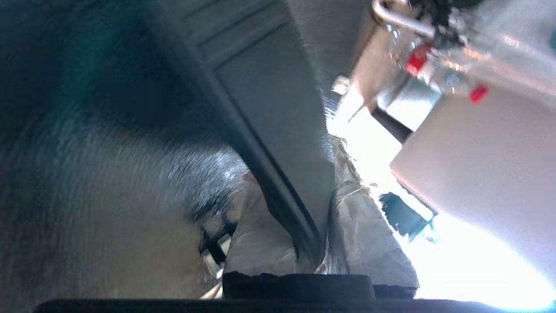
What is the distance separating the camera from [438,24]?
0.433m
